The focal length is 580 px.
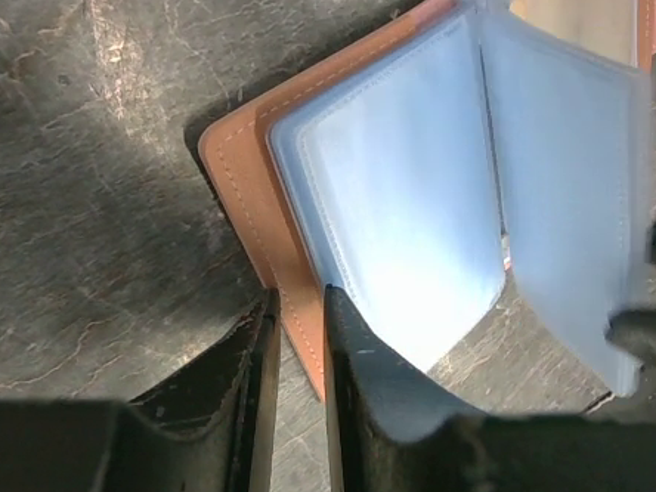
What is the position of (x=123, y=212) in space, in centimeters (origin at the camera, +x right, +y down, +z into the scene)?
(-4.3, -0.7, 11.8)

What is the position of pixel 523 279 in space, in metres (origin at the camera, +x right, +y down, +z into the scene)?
(0.064, 0.011, 0.194)

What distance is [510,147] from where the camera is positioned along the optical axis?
0.160 meters

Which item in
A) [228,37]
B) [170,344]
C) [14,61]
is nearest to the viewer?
[14,61]

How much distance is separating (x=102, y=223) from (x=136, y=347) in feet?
0.108

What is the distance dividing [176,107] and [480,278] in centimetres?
11.2

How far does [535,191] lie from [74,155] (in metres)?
0.117

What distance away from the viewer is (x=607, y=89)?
0.386 feet

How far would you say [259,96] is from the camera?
12.5 centimetres

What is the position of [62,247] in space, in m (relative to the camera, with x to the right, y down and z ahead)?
(-0.053, 0.000, 0.114)

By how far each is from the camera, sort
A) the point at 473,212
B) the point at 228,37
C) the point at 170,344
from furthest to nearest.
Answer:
1. the point at 473,212
2. the point at 170,344
3. the point at 228,37

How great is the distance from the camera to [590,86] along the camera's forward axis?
12.2 cm

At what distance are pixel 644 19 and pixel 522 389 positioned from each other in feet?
0.509

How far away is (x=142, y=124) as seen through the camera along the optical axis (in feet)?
0.372

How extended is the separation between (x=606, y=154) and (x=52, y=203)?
0.378ft

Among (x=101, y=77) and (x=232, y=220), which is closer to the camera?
(x=101, y=77)

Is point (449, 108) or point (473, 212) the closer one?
point (449, 108)

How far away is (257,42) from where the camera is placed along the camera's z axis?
12.1 cm

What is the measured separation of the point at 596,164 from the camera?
0.131 meters

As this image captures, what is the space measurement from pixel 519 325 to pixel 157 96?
6.92 inches

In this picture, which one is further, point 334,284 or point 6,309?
point 334,284

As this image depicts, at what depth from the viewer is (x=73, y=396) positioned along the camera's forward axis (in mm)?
129

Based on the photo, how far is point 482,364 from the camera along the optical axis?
0.230m
